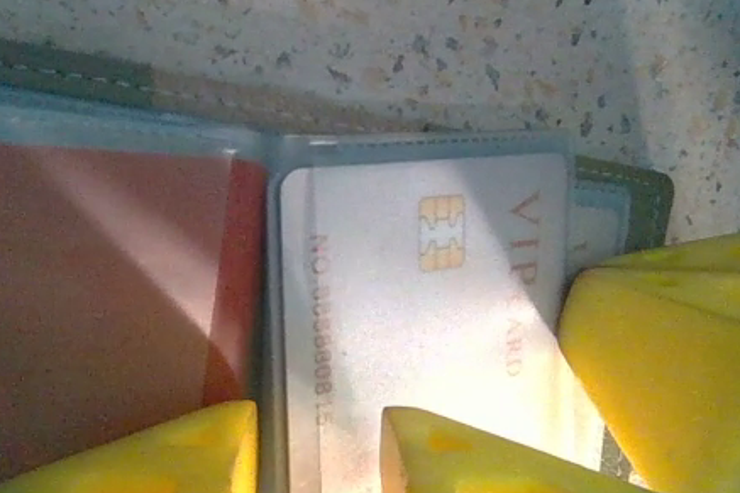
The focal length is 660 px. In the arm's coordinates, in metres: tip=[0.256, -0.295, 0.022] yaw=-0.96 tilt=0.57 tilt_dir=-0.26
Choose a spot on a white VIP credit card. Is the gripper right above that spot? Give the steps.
White VIP credit card: pixel (446, 285)
Going straight down, the gripper lands at: (315, 438)
Gap right in the picture ≈ 0.022 m
Gap up in the picture ≈ 0.020 m
Picture right, in the arm's axes = (cos(yaw), sin(yaw)) = (cos(-0.96), sin(-0.96)) = (0.574, -0.819)
Picture up, in the arm's axes = (-sin(yaw), cos(yaw)) = (0.819, 0.574)
Move = gap right · picture right + gap up · picture up = 0.022 · (0.574, -0.819) + 0.020 · (0.819, 0.574) = (0.029, -0.007) m
Target = tip + move = (0.256, -0.295) + (0.029, -0.007) = (0.285, -0.302) m
Length of the move = √(0.029² + (-0.007)²) = 0.030 m
Lined up (within 0.02 m)? 0.030 ≥ 0.02, so no
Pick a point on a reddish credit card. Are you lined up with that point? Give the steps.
Reddish credit card: pixel (90, 285)
Going straight down, the gripper lands at: (315, 438)
Gap right in the picture ≈ -0.030 m
Gap up in the picture ≈ 0.026 m
Picture right, in the arm's axes = (cos(yaw), sin(yaw)) = (cos(-0.96), sin(-0.96)) = (0.574, -0.819)
Picture up, in the arm's axes = (-sin(yaw), cos(yaw)) = (0.819, 0.574)
Move = gap right · picture right + gap up · picture up = -0.030 · (0.574, -0.819) + 0.026 · (0.819, 0.574) = (0.004, 0.039) m
Target = tip + move = (0.256, -0.295) + (0.004, 0.039) = (0.260, -0.256) m
Length of the move = √(0.004² + 0.039²) = 0.039 m
Lined up (within 0.02 m)? 0.039 ≥ 0.02, so no
